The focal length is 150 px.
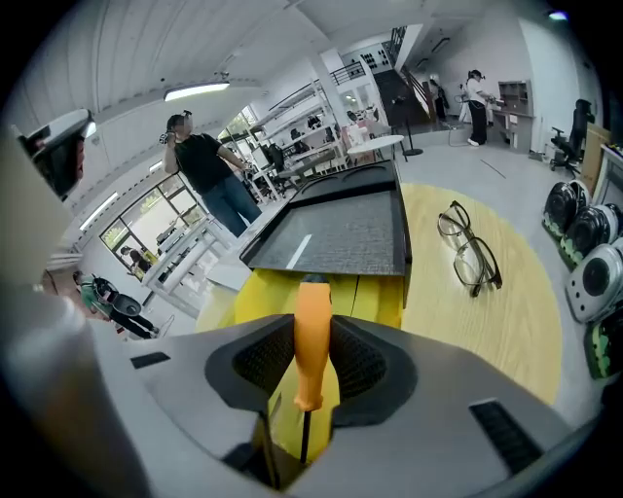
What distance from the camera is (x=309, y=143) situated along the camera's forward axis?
4430 mm

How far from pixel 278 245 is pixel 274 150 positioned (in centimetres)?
332.3

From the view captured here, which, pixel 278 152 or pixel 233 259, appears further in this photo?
pixel 278 152

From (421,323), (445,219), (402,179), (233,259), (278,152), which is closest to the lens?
(421,323)

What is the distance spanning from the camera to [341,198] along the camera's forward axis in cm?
23.3

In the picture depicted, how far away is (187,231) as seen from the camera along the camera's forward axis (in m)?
1.158

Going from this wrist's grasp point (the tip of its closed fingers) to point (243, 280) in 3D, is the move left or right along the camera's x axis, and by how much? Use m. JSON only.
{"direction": "left", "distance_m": 0.107}

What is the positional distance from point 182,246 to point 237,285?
4.067 ft

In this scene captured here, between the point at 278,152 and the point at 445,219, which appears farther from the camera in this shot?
the point at 278,152

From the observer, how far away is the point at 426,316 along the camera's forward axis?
4.90 inches

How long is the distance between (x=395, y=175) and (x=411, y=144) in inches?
129.46

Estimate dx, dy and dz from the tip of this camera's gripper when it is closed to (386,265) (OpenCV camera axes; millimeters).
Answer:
(69, -37, 7)

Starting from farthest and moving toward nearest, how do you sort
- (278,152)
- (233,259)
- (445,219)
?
(278,152) → (233,259) → (445,219)

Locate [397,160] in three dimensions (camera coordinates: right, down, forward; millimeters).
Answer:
(1604, -1595, 2317)

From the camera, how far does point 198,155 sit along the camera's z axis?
1.099 m

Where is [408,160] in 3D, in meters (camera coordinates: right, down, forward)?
(1.725, -1.525, 2.155)

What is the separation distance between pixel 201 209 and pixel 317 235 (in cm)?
744.5

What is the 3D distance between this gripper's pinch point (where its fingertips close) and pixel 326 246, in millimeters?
80

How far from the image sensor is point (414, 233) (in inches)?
8.13

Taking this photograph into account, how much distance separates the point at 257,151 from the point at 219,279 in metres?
3.258

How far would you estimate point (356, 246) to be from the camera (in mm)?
144

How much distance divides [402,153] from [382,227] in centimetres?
351.3

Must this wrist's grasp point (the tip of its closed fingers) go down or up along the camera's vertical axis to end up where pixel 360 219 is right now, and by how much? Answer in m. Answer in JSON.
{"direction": "up", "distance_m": 0.084}

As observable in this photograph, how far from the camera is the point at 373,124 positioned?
2019 millimetres

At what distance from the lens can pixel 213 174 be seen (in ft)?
4.070

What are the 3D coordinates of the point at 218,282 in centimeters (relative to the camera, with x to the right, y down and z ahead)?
(-19.0, 7.6, 26.8)

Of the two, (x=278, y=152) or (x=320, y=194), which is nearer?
(x=320, y=194)
